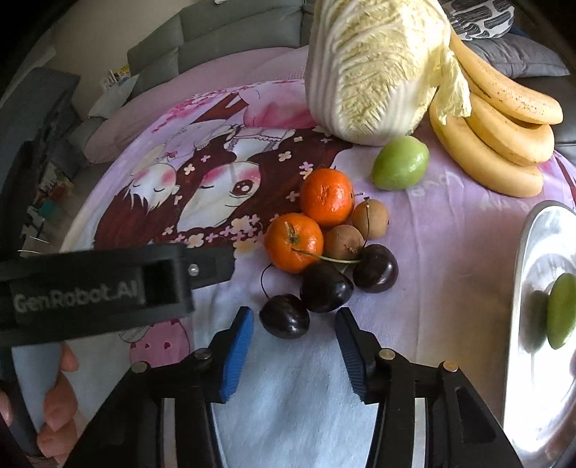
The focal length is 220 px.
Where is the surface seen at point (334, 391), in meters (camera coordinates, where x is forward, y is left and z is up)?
(0.103, -0.023, -0.075)

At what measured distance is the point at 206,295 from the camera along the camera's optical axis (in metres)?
0.148

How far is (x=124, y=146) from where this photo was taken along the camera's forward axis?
28.03 inches

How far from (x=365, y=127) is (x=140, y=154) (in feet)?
1.112

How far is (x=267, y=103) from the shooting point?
0.865ft

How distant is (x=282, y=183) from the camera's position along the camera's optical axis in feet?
0.591

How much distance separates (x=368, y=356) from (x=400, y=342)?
4.7cm

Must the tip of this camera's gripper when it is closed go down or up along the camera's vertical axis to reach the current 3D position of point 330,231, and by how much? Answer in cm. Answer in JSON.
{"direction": "up", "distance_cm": 5.0}

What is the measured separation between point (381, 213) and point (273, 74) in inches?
17.30

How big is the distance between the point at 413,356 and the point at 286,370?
0.241 ft

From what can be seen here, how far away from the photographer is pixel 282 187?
0.178m

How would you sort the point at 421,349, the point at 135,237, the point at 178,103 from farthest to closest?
1. the point at 178,103
2. the point at 135,237
3. the point at 421,349

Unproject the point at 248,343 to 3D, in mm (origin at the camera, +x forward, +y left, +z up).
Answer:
(104, 22, -45)

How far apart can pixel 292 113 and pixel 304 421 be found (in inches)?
11.93

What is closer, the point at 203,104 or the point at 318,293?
the point at 318,293

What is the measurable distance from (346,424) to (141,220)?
0.264 metres

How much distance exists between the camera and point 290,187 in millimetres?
176

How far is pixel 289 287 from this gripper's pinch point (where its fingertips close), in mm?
19

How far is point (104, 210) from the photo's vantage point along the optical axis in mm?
230

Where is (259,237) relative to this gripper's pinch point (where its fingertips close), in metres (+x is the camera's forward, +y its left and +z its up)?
(0.032, 0.025, 0.049)

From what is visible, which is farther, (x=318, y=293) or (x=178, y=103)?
(x=178, y=103)

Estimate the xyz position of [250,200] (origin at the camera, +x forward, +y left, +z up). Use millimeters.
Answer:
(180, 35, 45)

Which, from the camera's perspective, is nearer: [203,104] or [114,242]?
[114,242]

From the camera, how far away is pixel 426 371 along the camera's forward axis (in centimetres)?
6.6

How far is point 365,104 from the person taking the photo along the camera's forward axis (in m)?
0.130

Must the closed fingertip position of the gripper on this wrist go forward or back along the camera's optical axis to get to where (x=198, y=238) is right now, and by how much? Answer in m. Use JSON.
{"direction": "forward", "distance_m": 0.045}

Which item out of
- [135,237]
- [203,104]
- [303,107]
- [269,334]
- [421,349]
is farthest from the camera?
[203,104]
